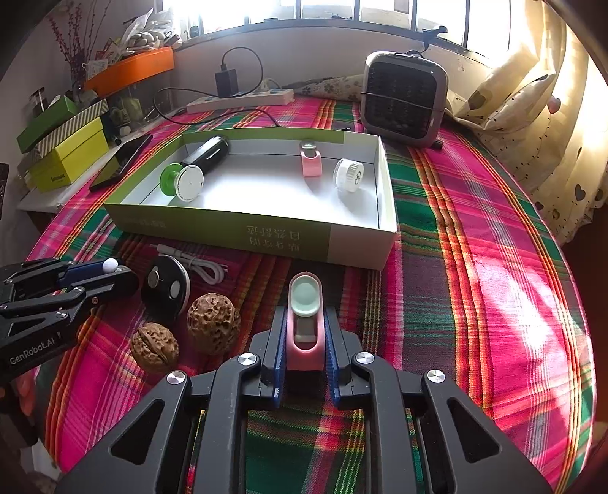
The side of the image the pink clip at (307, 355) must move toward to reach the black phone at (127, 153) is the left.
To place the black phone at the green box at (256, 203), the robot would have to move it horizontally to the right in the image.
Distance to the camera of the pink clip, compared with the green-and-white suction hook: closer.
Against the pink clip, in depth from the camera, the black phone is farther.
